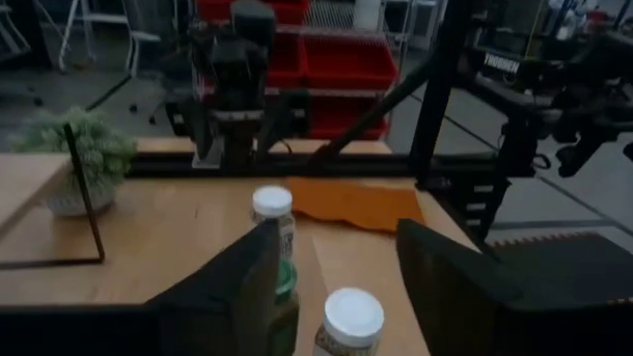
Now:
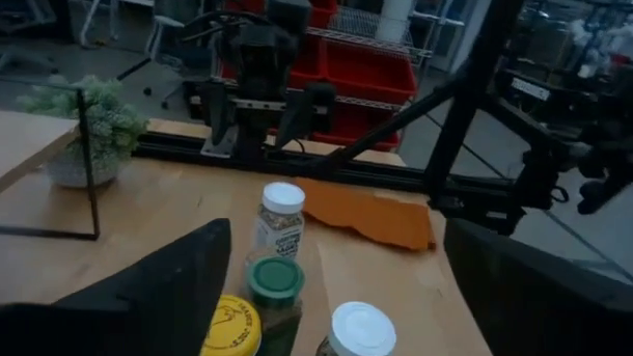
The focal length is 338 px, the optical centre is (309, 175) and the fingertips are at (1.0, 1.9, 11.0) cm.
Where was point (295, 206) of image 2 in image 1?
[283, 207]
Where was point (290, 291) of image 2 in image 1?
[286, 286]
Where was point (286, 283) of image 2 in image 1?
[283, 279]
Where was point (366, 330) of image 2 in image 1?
[357, 312]
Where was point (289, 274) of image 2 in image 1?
[284, 271]
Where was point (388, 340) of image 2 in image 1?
[377, 320]
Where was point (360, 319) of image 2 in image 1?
[351, 303]
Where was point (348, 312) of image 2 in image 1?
[340, 299]
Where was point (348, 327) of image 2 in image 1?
[340, 312]
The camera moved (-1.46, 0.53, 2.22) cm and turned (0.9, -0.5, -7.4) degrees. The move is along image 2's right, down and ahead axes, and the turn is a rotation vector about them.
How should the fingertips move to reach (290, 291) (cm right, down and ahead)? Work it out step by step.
Match in image 1: (286, 286)
Lens distortion: small, but the shift is too small to rely on once the turn is undone
Depth ≈ 24.9 cm
Right of the camera = (x - centre x) * depth / focal length = (290 - 309) * 24.9 / 338 = -1.4 cm
Down from the camera = (y - centre y) * depth / focal length = (291 - 175) * 24.9 / 338 = 8.5 cm
From the fingertips = (right, down, depth) - fingertips = (-1.4, 8.5, 24.9) - (1.0, 1.9, 11.0) = (-2.4, 6.6, 13.9) cm
Would closing now pinch that exact spot? no
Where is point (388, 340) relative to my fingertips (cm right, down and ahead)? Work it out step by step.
Match in image 1: (377, 320)
Lens distortion: small
Corrected for the turn = (377, 320) rotated by (-0.9, 0.5, 7.4) degrees = (361, 334)
Disparity in x = 361 - 388 = -27 px
Pixels from centre = 361 - 309 = 52 px
Depth = (focal length * move right - pixels from centre * move ahead) / disparity = (338 * (-1.46) - 52 * 2.22) / (-27) = (-493.48 - 115.44) / (-27) = -608.92 / (-27) = 22.6 cm
Right of the camera = (x - centre x) * depth / focal length = (388 - 309) * 22.6 / 338 = 5.3 cm
Down from the camera = (y - centre y) * depth / focal length = (340 - 175) * 22.6 / 338 = 11.0 cm
From the fingertips = (right, down, depth) - fingertips = (5.3, 11.0, 22.6) - (1.0, 1.9, 11.0) = (4.3, 9.1, 11.6) cm
Would closing now pinch that exact spot? no
